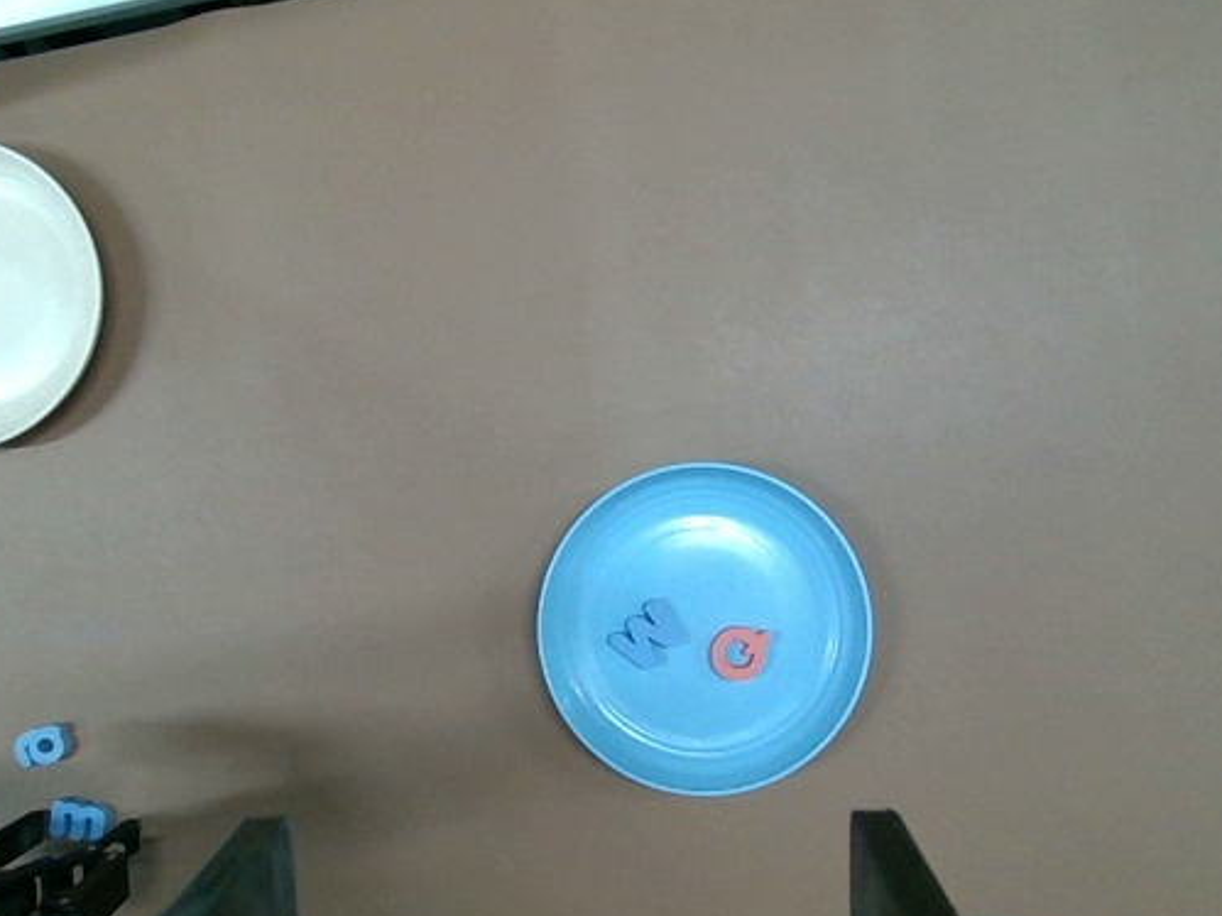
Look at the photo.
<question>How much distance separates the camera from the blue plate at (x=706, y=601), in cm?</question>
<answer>58.0 centimetres or so.</answer>
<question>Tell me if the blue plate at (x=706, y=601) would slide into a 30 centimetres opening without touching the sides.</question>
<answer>yep</answer>
